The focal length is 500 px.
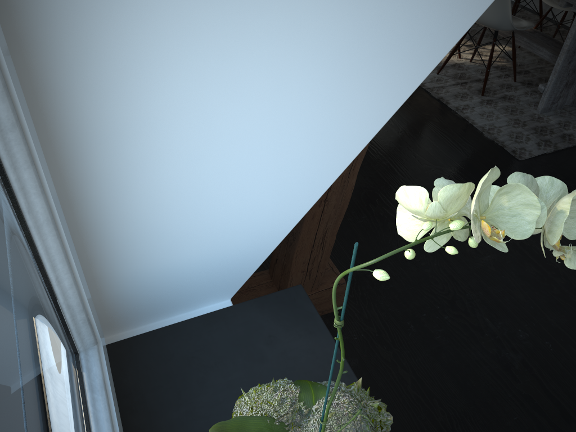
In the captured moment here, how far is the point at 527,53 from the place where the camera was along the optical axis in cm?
397

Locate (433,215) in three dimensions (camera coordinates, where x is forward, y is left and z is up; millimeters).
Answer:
(291, -85, 0)

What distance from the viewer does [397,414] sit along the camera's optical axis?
1.65 m

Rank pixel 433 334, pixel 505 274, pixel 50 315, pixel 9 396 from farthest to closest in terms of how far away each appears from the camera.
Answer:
pixel 9 396, pixel 50 315, pixel 505 274, pixel 433 334

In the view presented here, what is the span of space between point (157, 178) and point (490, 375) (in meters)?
1.61

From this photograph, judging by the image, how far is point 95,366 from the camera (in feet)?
1.82

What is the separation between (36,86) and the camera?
464 millimetres

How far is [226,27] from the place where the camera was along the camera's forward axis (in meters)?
0.50

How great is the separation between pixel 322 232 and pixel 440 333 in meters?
0.67

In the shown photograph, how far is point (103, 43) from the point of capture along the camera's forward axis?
1.52 feet

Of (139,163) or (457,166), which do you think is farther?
(457,166)

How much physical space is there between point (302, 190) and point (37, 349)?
4.47m

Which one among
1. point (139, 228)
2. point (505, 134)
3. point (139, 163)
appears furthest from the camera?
point (505, 134)

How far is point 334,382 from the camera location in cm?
52

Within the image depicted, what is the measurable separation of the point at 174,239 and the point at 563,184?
1.51 ft

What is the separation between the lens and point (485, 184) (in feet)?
0.96

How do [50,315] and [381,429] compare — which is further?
[50,315]

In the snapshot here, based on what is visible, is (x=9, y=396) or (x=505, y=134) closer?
(x=505, y=134)

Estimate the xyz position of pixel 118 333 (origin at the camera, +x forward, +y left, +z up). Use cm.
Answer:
(72, 25, -17)

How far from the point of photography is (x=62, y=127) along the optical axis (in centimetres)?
50

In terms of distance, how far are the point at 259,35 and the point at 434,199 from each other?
0.30 metres

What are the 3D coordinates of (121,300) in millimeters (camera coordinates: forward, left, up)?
(685, 228, -116)

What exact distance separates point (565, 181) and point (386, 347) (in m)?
1.57
